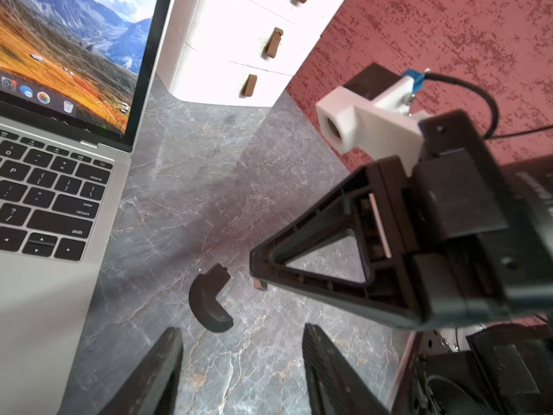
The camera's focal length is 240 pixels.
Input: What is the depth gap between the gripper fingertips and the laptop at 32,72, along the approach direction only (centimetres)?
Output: 17.0 centimetres
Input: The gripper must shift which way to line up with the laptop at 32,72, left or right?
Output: left
